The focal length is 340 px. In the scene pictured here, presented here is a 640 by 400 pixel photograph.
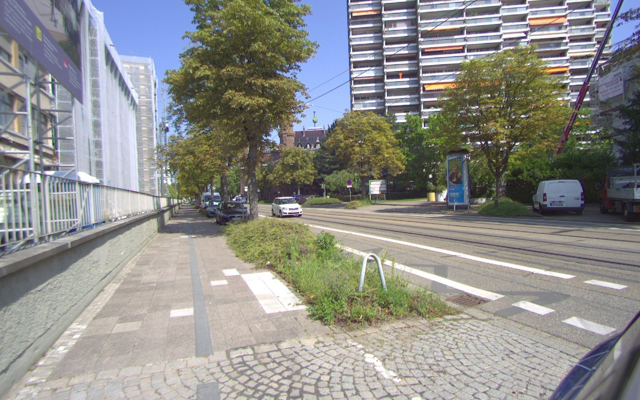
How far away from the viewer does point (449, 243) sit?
9165mm

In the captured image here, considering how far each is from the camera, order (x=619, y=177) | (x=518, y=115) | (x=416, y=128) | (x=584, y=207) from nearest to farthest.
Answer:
(x=619, y=177), (x=584, y=207), (x=518, y=115), (x=416, y=128)

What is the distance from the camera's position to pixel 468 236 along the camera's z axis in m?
9.36

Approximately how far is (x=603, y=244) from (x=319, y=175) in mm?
55606

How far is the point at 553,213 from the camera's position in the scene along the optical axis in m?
17.3

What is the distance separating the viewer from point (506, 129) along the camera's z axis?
19678mm

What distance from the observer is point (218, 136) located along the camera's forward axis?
21818 mm

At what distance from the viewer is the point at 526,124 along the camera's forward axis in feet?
68.7

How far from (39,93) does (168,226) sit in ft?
40.9

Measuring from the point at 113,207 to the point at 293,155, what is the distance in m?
54.6

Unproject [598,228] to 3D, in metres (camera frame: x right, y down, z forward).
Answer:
(8.81, 0.86, 10.74)

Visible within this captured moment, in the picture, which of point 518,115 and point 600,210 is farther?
point 518,115

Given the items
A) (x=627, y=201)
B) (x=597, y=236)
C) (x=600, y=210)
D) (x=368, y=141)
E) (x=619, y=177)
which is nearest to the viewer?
(x=597, y=236)

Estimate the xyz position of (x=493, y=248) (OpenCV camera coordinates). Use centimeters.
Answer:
(421, 113, 822)

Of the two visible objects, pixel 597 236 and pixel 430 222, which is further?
pixel 430 222

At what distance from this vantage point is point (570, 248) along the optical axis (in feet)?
24.7

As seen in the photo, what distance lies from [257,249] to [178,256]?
2.14 metres

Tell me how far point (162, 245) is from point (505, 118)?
64.2ft

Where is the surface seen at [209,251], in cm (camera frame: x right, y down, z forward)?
(-296, 133, 895)

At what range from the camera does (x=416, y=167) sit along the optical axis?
45.7 meters

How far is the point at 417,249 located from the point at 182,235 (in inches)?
361

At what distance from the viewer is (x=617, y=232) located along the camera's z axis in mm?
9783
